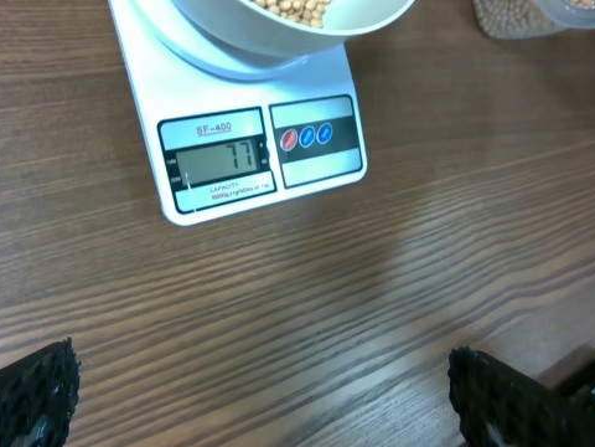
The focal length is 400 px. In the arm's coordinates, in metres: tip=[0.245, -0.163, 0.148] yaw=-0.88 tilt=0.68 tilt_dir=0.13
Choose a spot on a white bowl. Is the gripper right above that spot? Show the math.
White bowl: at (232, 19)
Going straight down, the gripper lands at: (165, 306)
Error right in the picture: about 0.011 m
Error up in the picture: about 0.136 m
Picture right, in the arm's axes = (cos(yaw), sin(yaw)) = (cos(-0.88), sin(-0.88)) = (0.637, -0.771)
Picture up, in the arm's axes = (-sin(yaw), cos(yaw)) = (0.771, 0.637)
Move = error right * picture right + error up * picture up = 0.011 * (0.637, -0.771) + 0.136 * (0.771, 0.637) = (0.112, 0.078) m
New position = tip + move = (0.245, -0.163) + (0.112, 0.078) = (0.357, -0.085) m
Distance to move = sqrt(0.112^2 + 0.078^2) = 0.136 m
Lined up (within 0.02 m)? 0.136 >= 0.02, so no
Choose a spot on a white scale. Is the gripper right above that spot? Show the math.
White scale: at (252, 118)
Going straight down, the gripper lands at: (165, 306)
Error right in the picture: about 0.046 m
Error up in the picture: about 0.117 m
Picture right, in the arm's axes = (cos(yaw), sin(yaw)) = (cos(-0.88), sin(-0.88)) = (0.637, -0.771)
Picture up, in the arm's axes = (-sin(yaw), cos(yaw)) = (0.771, 0.637)
Move = error right * picture right + error up * picture up = 0.046 * (0.637, -0.771) + 0.117 * (0.771, 0.637) = (0.120, 0.039) m
New position = tip + move = (0.245, -0.163) + (0.120, 0.039) = (0.365, -0.124) m
Distance to move = sqrt(0.120^2 + 0.039^2) = 0.126 m
Lined up (within 0.02 m)? 0.126 >= 0.02, so no
